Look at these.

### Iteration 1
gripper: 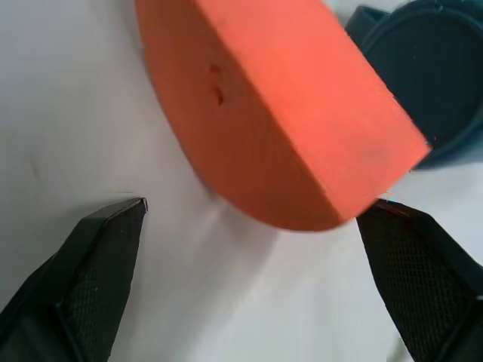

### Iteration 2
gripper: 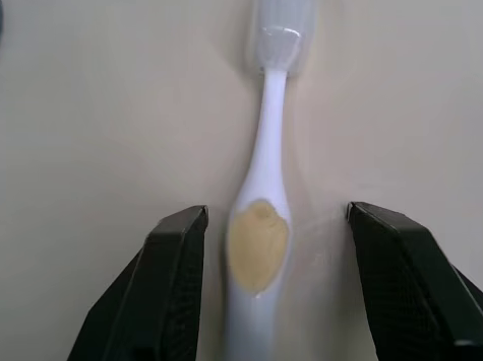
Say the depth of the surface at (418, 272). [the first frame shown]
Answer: 6.8 centimeters
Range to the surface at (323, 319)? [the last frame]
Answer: 9.6 centimeters
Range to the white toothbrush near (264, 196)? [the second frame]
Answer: 9.6 centimeters
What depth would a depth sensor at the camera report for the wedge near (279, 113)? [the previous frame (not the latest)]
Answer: 6.4 centimeters
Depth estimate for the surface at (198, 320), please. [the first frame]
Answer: 11.2 centimeters
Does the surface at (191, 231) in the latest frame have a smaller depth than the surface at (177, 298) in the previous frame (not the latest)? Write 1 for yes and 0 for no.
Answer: 1
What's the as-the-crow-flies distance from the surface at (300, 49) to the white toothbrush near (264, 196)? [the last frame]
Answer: 4.5 centimeters
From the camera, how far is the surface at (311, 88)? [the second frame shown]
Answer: 12.1 centimeters
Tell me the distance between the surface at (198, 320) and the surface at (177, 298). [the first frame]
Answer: 1.2 centimeters
